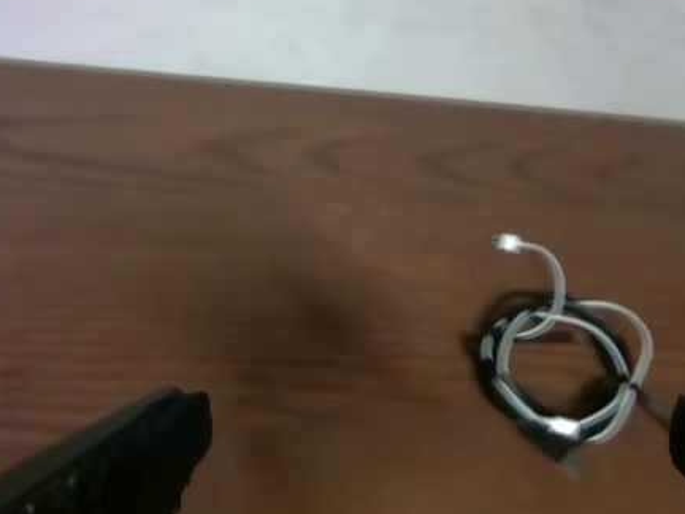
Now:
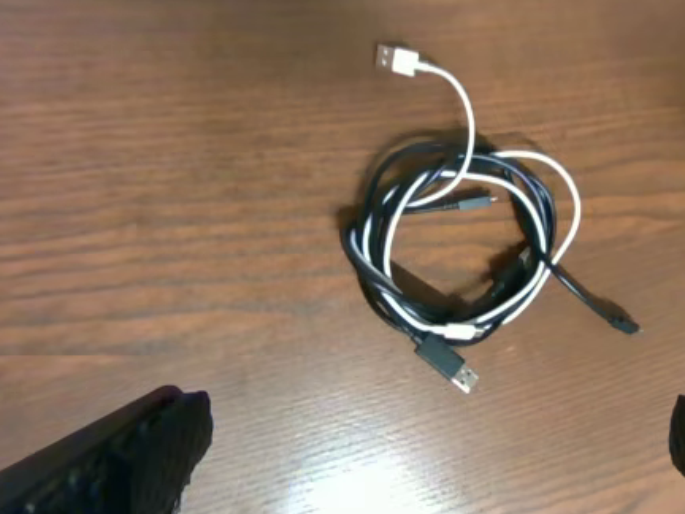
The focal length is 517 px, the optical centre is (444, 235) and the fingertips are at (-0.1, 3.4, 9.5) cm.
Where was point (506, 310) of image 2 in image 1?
[601, 417]
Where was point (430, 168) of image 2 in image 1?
[530, 309]
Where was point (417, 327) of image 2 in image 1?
[531, 417]
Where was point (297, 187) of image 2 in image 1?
[433, 316]
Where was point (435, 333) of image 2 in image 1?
[545, 423]
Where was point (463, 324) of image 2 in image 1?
[568, 420]
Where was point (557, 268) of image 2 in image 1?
[637, 389]
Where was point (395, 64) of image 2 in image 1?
[502, 243]
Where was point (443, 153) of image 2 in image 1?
[539, 301]
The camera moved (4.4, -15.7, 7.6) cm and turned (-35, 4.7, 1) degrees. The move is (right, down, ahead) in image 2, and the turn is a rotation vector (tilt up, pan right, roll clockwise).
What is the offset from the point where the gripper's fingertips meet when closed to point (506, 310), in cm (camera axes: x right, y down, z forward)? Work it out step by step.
Same point in image 1: (601, 417)
Lens distortion: small
Without the rotation = (601, 417) rotated by (35, -4.7, -1) degrees = (552, 88)
Shift in y = 88 - 310 = -222 px
Pixels from centre = 88 - 235 = -147 px
Depth = (focal length * move down - pixels from centre * move ahead) / shift = (517 * (-15.7) - (-147) * 7.6) / (-222) = (-8116.9 - (-1117.2)) / (-222) = -6999.7 / (-222) = 31.5 cm
Right of the camera = (x - centre x) * depth / focal length = (506 - 444) * 31.5 / 517 = 3.8 cm
Down from the camera = (y - centre y) * depth / focal length = (310 - 235) * 31.5 / 517 = 4.6 cm
From the fingertips = (right, down, depth) - fingertips = (3.8, 4.6, 31.5) - (-0.1, 3.4, 9.5) = (3.9, 1.2, 22.0) cm
Between the fingers? no
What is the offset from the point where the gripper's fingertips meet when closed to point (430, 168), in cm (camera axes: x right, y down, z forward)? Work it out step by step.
Same point in image 1: (530, 309)
Lens distortion: small
Without the rotation = (530, 309) rotated by (35, -4.7, -1) degrees = (491, -27)
Shift in y = -27 - 168 = -195 px
Pixels from centre = -27 - 235 = -262 px
Depth = (focal length * move down - pixels from centre * move ahead) / shift = (517 * (-15.7) - (-262) * 7.6) / (-195) = (-8116.9 - (-1991.2)) / (-195) = -6125.7 / (-195) = 31.4 cm
Right of the camera = (x - centre x) * depth / focal length = (430 - 444) * 31.4 / 517 = -0.9 cm
Down from the camera = (y - centre y) * depth / focal length = (168 - 235) * 31.4 / 517 = -4.1 cm
From the fingertips = (right, down, depth) - fingertips = (-0.9, -4.1, 31.4) - (-0.1, 3.4, 9.5) = (-0.8, -7.5, 21.9) cm
Between the fingers? no
